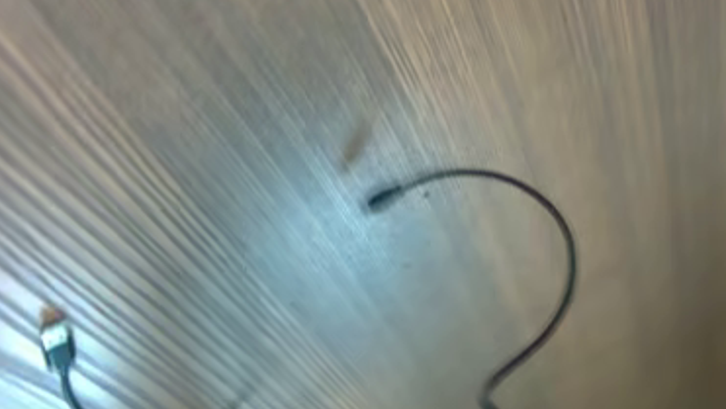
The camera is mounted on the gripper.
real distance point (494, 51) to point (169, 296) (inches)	9.0
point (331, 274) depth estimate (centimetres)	40.2
